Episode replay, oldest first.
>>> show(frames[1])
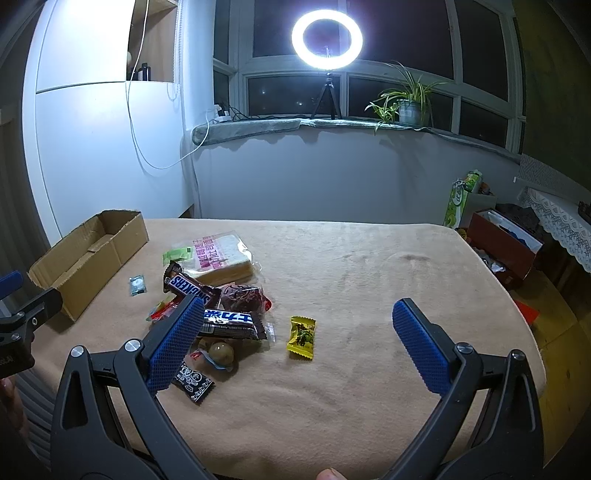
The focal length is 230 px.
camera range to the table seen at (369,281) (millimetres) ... 305
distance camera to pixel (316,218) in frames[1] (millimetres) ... 892
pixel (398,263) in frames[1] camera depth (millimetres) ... 336
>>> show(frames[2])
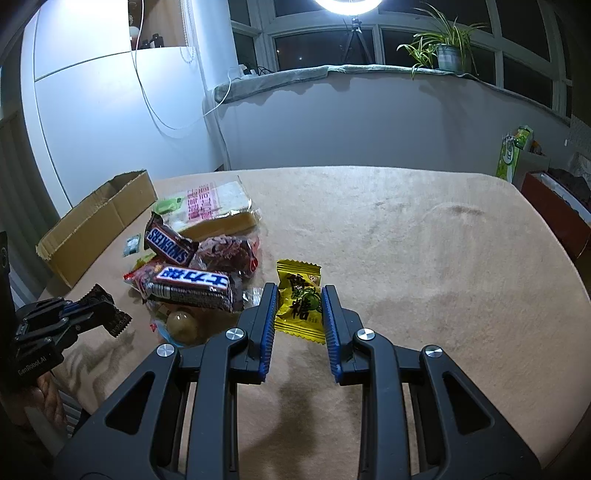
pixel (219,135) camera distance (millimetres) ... 793
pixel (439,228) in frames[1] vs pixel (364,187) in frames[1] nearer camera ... pixel (439,228) in frames[1]
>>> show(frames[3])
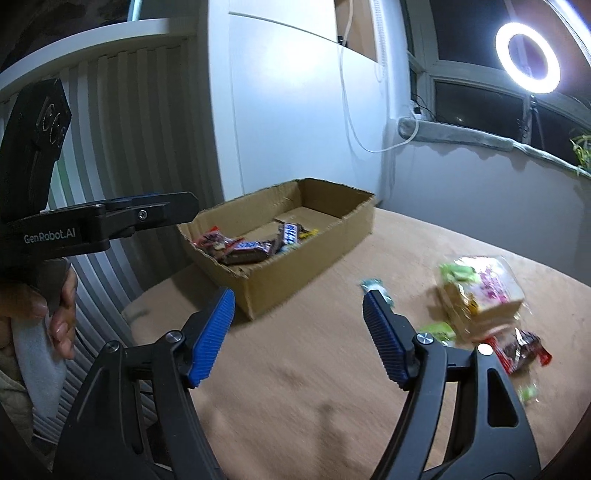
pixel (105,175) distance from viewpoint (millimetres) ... 282
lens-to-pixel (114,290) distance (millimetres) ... 340
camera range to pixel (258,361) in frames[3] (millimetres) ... 171
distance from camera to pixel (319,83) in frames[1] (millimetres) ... 1286
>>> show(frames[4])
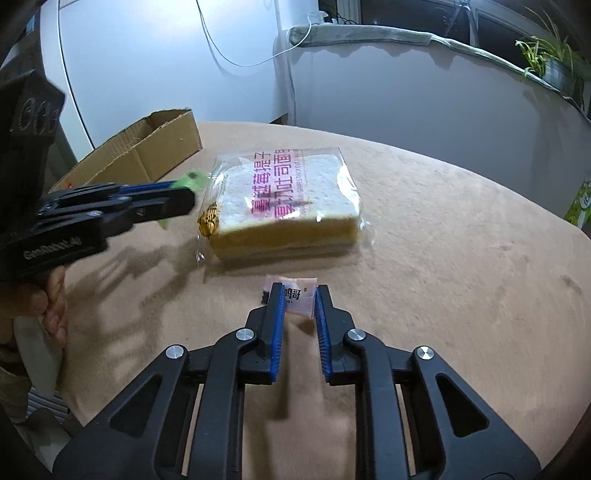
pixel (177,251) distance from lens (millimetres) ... 170
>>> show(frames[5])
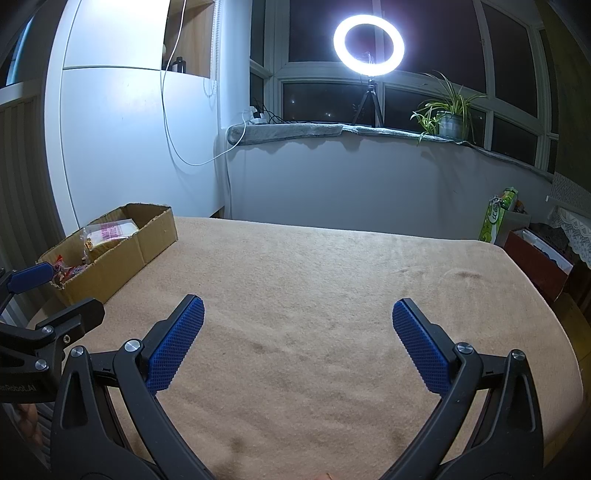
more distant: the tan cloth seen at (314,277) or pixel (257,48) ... pixel (257,48)
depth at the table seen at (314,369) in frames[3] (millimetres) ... 162
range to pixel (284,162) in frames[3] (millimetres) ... 420
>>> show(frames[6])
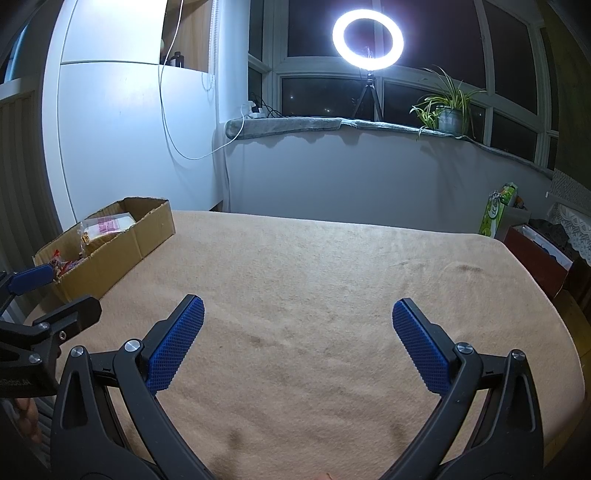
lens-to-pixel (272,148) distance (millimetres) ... 776
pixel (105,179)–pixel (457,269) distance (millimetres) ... 674
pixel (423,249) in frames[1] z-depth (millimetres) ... 363
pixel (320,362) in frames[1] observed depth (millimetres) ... 198
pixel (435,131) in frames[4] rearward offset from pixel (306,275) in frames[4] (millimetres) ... 366
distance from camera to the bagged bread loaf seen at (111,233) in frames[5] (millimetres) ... 288
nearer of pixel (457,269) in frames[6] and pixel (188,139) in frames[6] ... pixel (457,269) in frames[6]
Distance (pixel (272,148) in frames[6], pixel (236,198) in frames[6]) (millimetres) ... 257
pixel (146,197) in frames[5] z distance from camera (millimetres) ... 490
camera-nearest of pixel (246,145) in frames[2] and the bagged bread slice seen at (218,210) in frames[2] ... bagged bread slice seen at (218,210) in frames[2]
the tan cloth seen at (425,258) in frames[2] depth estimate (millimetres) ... 182
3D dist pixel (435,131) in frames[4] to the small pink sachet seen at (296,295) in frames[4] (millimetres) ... 646
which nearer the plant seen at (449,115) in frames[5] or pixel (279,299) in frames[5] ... pixel (279,299) in frames[5]
